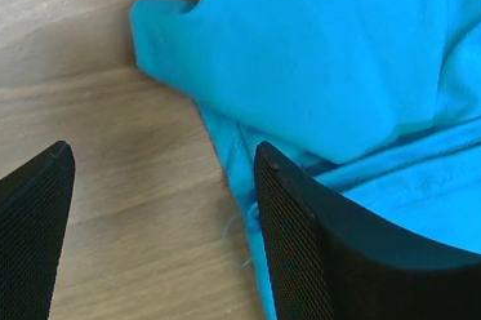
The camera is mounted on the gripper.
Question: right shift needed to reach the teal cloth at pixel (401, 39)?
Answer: yes

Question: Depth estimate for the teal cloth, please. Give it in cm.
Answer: 19.6 cm

